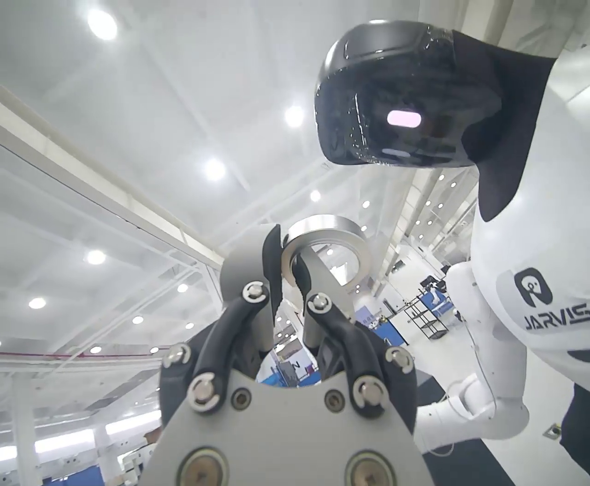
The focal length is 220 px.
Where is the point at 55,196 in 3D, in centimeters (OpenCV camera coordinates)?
(-377.3, -80.8, 331.9)

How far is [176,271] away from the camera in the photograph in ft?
18.948

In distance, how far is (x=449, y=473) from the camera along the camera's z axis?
79.6 centimetres

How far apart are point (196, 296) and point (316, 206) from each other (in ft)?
14.501

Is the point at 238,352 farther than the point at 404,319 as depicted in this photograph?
No

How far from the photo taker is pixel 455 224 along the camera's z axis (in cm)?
695.8

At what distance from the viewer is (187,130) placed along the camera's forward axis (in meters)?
3.712

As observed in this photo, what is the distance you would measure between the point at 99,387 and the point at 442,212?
1248.2 centimetres

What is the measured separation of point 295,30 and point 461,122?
14.731 feet

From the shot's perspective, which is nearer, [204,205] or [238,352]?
[238,352]

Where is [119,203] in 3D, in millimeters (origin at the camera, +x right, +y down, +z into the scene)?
(-2831, -720, 3588)

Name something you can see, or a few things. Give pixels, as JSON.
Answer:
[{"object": "metal ring", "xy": [325, 225]}]

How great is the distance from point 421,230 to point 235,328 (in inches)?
367.86

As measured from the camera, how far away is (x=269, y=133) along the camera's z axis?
4.310 metres

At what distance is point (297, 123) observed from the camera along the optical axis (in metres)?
4.377

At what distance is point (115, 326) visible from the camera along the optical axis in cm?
550.5

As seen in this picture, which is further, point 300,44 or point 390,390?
point 300,44

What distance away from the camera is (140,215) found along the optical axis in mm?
3932
